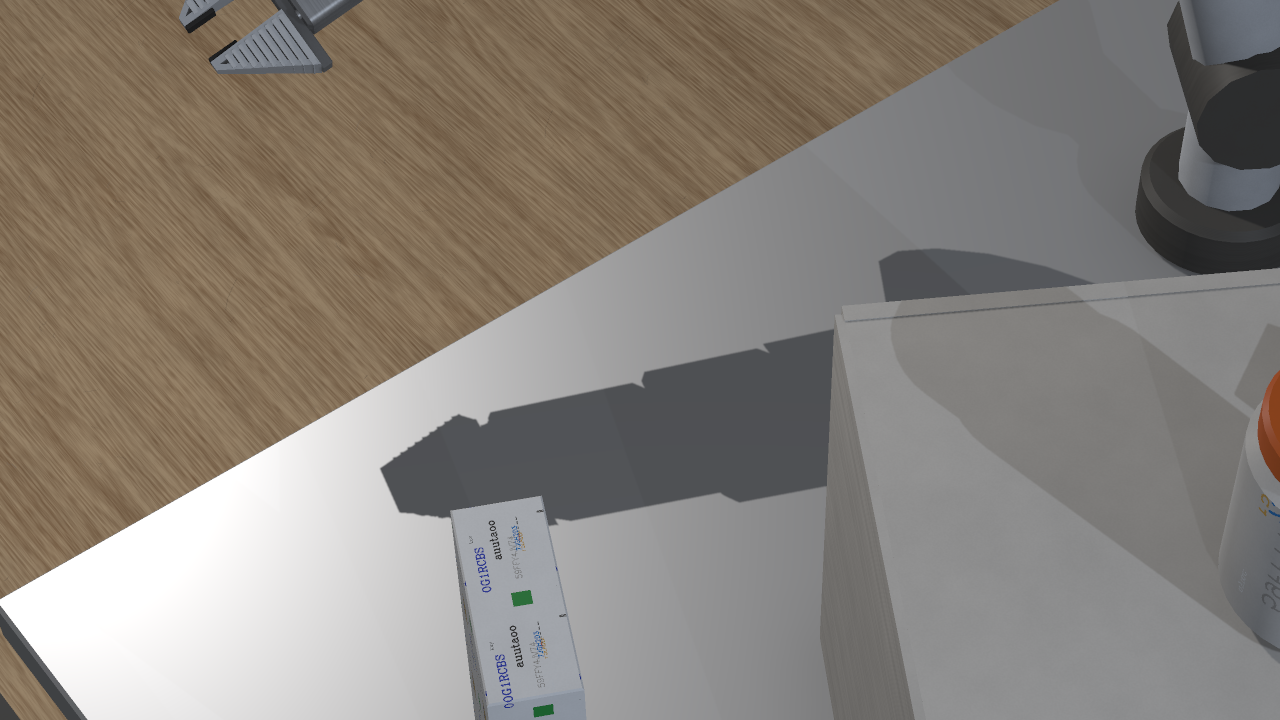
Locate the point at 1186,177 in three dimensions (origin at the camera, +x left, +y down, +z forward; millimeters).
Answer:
(-289, -97, 1424)

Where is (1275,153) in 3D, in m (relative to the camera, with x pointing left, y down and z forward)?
(-0.324, -0.105, 1.373)

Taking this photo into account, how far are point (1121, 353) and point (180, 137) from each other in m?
1.609

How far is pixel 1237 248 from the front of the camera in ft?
4.632

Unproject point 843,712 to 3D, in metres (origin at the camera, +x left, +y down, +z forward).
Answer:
(-0.092, 0.159, 1.210)

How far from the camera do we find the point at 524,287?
2.419 metres

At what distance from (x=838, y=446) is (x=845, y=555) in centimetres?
4.8

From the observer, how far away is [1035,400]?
108.1 centimetres

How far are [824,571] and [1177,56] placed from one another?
35.1cm

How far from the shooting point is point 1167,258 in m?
1.438

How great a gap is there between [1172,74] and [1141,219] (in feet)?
0.439

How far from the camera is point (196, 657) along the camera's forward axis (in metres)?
1.283

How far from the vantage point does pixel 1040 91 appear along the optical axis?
1.535m

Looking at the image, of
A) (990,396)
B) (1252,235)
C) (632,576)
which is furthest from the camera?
(1252,235)

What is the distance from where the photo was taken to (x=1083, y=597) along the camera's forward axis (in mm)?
1015

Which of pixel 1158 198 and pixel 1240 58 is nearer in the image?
pixel 1240 58

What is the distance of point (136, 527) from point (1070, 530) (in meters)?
0.514

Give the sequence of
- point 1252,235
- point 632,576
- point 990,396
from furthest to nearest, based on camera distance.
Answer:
1. point 1252,235
2. point 632,576
3. point 990,396

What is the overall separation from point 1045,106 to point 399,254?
102.9cm

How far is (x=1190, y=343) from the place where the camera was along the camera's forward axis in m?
1.100

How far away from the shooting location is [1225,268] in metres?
1.423

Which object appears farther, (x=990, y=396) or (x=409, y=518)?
(x=409, y=518)
